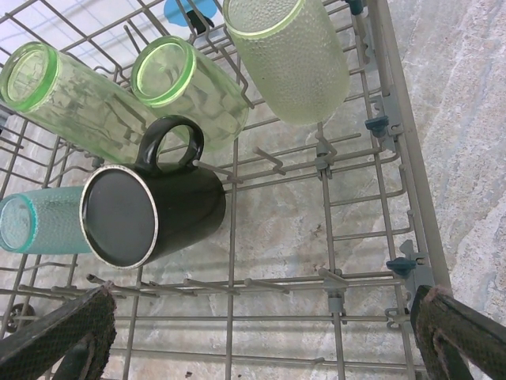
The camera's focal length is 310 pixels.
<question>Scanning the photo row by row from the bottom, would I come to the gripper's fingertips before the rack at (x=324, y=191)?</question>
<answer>Yes</answer>
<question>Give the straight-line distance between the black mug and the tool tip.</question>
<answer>About 0.144 meters</answer>
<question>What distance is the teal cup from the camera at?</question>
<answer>About 0.271 meters</answer>
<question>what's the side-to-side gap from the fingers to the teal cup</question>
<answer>Left 0.195 meters</answer>
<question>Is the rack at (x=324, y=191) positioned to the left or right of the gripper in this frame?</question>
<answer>Right</answer>
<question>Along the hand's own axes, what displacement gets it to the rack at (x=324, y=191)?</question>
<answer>Right 0.053 meters, then down 0.041 meters, then forward 0.162 meters</answer>
